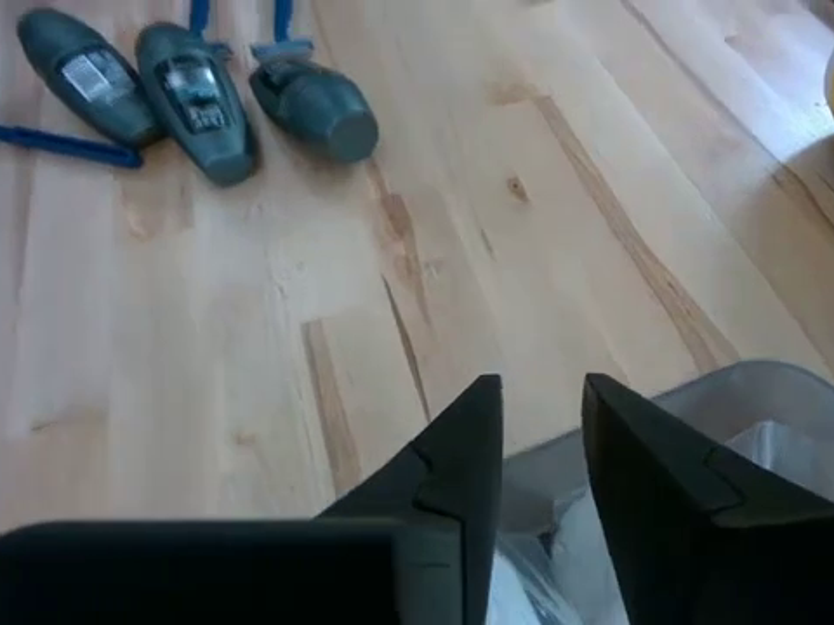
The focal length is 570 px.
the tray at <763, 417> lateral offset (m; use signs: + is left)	-0.07
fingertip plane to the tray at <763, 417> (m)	0.05
